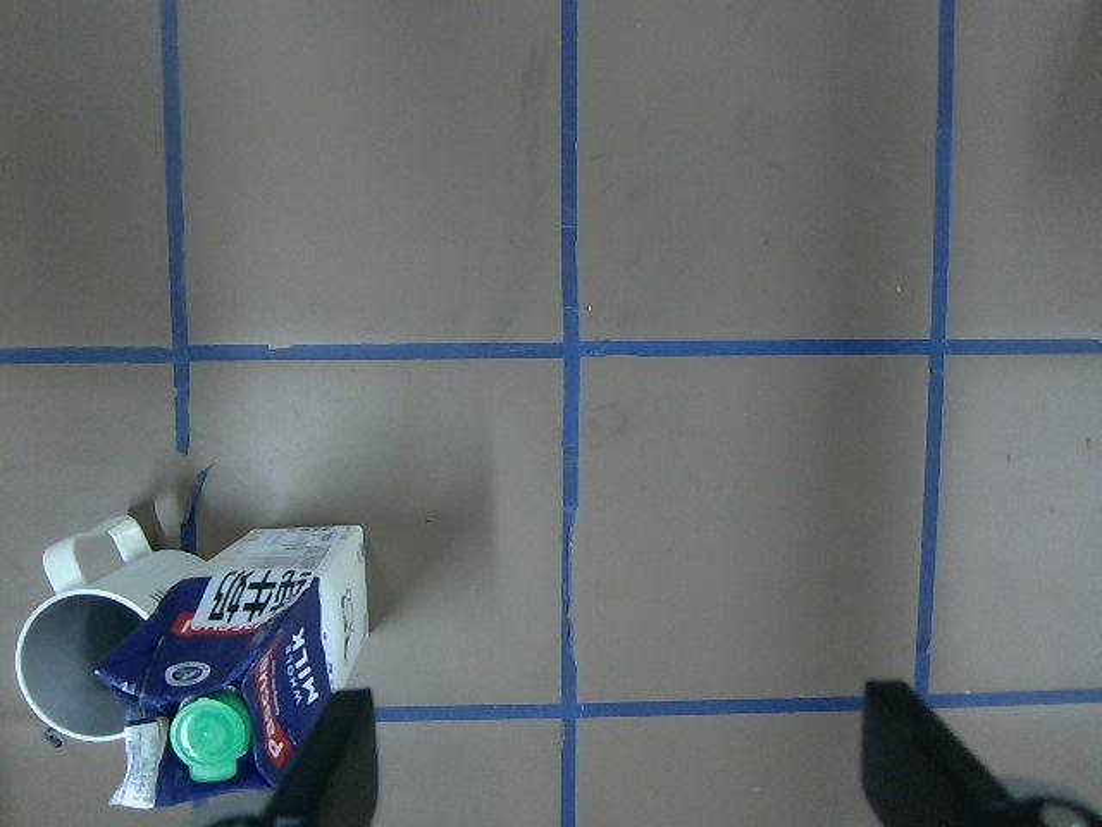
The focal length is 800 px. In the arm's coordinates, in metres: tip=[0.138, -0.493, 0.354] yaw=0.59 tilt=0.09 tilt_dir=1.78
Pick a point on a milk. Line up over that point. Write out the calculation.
Milk: at (259, 665)
Spot straight below the gripper: (557, 487)
Error right in the picture ~ -0.132 m
Error up in the picture ~ -0.052 m
Picture right, in the arm's axes = (cos(yaw), sin(yaw)) = (cos(0.59), sin(0.59)) = (0.831, 0.556)
Picture up, in the arm's axes = (-sin(yaw), cos(yaw)) = (-0.556, 0.831)
Move = error right * picture right + error up * picture up = -0.132 * (0.831, 0.556) + (-0.052) * (-0.556, 0.831) = (-0.081, -0.117) m
Goal = tip + move = (0.138, -0.493) + (-0.081, -0.117) = (0.057, -0.610) m
Distance to move = sqrt((-0.081)**2 + (-0.117)**2) = 0.142 m
Lined up to begin with (within 0.02 m)? 0.142 >= 0.02, so no
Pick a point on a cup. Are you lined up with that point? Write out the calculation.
Cup: at (69, 665)
Spot straight below the gripper: (557, 487)
Error right in the picture ~ -0.279 m
Error up in the picture ~ -0.088 m
Picture right, in the arm's axes = (cos(yaw), sin(yaw)) = (cos(0.59), sin(0.59)) = (0.831, 0.556)
Picture up, in the arm's axes = (-sin(yaw), cos(yaw)) = (-0.556, 0.831)
Move = error right * picture right + error up * picture up = -0.279 * (0.831, 0.556) + (-0.088) * (-0.556, 0.831) = (-0.183, -0.228) m
Goal = tip + move = (0.138, -0.493) + (-0.183, -0.228) = (-0.045, -0.721) m
Distance to move = sqrt((-0.183)**2 + (-0.228)**2) = 0.292 m
Lined up (within 0.02 m)? 0.292 >= 0.02, so no
